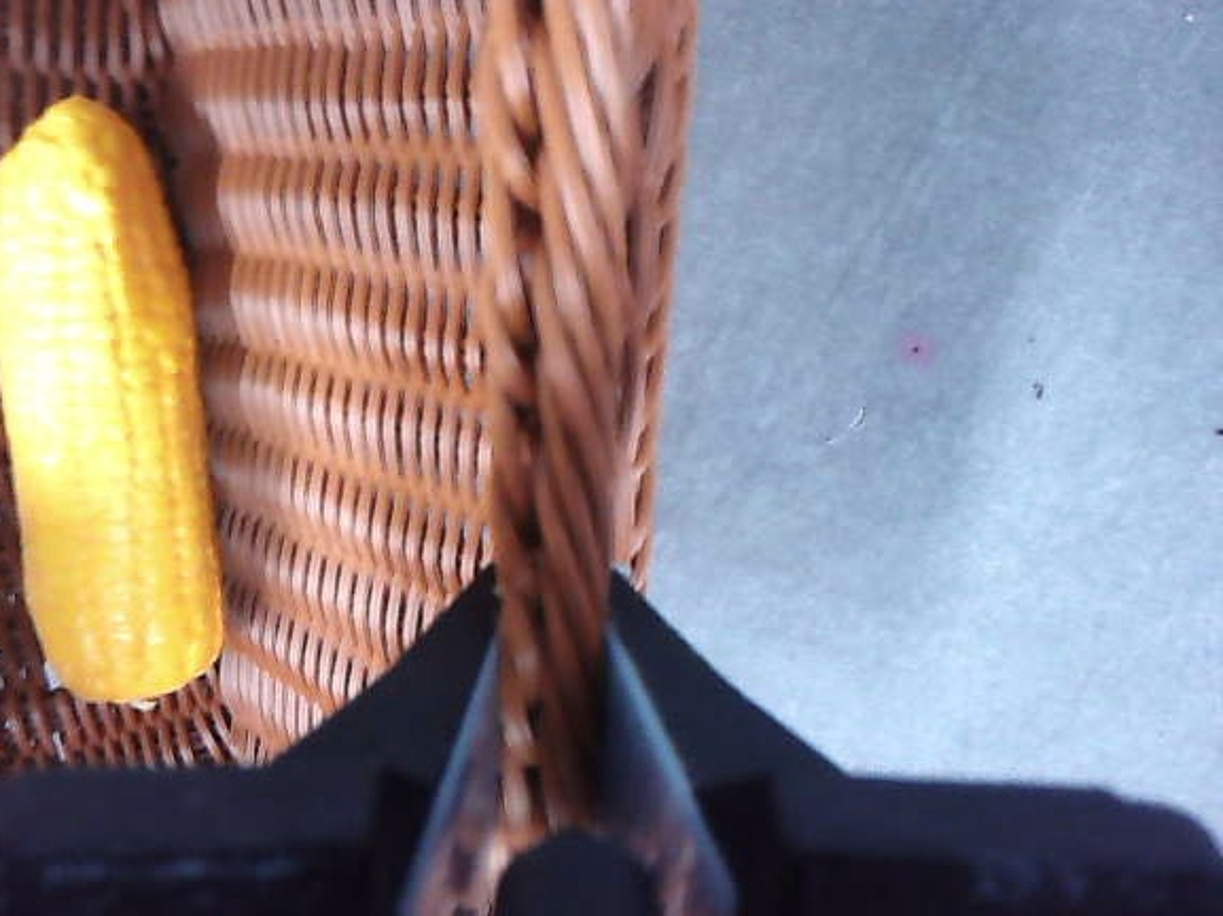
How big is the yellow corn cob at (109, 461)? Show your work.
Real size: about 13.7 cm
Edge pixels: (62, 101), (141, 696)
Apparent size = sqrt((141 - 62)^2 + (696 - 101)^2) = 600 px
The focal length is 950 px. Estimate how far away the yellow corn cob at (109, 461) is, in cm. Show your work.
Depth = focal length * real size / apparent size = 950 * 13.7 / 600 = 21.7 cm
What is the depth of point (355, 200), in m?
0.192
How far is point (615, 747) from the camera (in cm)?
8.8
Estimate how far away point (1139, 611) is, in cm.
30.1
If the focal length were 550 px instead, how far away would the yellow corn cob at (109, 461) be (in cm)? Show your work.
Depth = focal length * real size / apparent size = 550 * 13.7 / 600 = 12.6 cm
